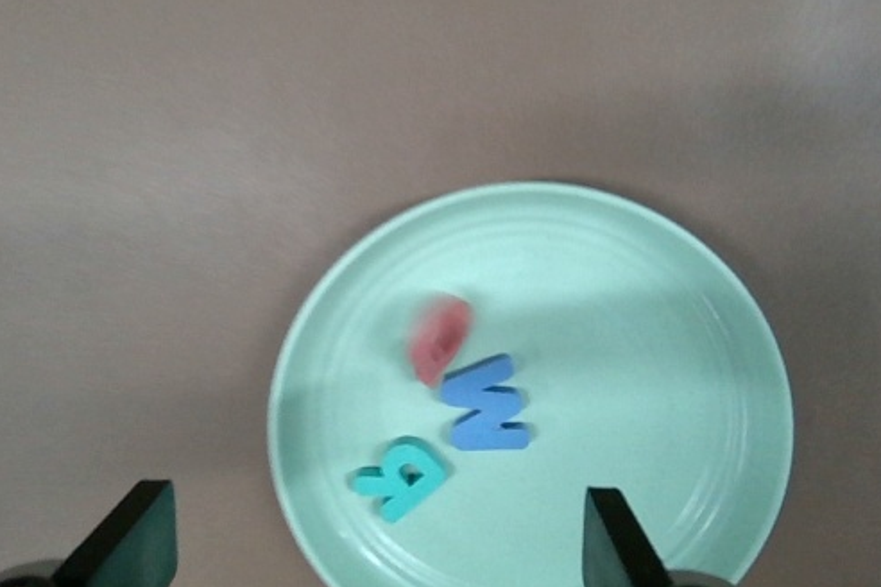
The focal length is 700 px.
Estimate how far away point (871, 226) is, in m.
0.274
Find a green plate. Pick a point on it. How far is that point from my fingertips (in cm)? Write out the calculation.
Where the fingertips would meet: pixel (381, 520), depth ≈ 16.4 cm
Green plate: pixel (652, 380), depth ≈ 28.0 cm
Ahead = object depth − fingertip depth = 28.0 − 16.4 = 11.6 cm
Right of the fingertips ≈ 10.2 cm
Down from the fingertips ≈ -1.3 cm
Total distance = √(ahead² + right² + down²) = √(11.6² + 10.2² + (-1.3)²) = 15.5 cm
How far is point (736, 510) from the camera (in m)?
0.273
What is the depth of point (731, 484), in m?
0.274
